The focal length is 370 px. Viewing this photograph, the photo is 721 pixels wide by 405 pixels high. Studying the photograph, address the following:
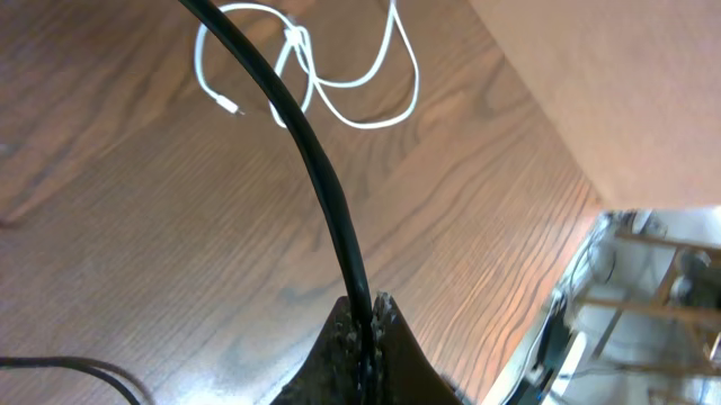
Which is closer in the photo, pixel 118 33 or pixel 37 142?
pixel 37 142

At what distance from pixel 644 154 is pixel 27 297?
629 mm

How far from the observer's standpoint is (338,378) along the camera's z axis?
0.062m

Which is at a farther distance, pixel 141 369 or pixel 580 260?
pixel 580 260

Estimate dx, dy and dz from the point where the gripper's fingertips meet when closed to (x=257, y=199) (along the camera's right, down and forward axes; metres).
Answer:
(-0.090, -0.036, 0.236)

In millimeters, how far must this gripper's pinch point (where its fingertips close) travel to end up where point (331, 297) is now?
265

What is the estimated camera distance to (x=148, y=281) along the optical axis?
0.956 ft

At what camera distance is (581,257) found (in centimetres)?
212.3

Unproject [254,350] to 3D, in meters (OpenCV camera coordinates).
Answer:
(-0.090, 0.131, 0.319)

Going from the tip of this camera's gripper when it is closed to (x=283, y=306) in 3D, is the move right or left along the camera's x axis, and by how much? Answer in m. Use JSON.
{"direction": "left", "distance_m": 0.067}

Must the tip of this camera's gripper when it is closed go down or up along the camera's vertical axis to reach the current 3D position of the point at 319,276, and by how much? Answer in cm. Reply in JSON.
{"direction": "down", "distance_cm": 3.7}

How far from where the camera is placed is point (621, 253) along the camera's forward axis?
88.52 inches

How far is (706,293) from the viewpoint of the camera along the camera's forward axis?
2121 mm

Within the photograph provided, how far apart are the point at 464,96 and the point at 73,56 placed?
38.4cm

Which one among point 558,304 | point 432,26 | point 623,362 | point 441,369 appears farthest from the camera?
point 623,362

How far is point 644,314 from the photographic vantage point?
2.250 m

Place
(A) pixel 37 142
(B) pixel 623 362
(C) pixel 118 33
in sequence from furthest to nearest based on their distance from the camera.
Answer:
(B) pixel 623 362
(C) pixel 118 33
(A) pixel 37 142

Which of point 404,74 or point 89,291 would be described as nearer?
point 89,291

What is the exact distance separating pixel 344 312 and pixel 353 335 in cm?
1.3

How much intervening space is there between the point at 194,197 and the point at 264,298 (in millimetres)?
107

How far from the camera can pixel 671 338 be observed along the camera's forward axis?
2334mm

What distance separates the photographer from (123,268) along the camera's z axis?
0.935 feet

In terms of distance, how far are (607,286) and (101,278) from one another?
8.472ft

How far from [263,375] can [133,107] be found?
252mm

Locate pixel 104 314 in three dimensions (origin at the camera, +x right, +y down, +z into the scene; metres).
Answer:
(-0.194, 0.087, 0.278)

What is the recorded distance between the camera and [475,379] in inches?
16.33

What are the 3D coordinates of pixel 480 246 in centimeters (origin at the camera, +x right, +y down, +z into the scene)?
(14.5, 5.5, 43.1)
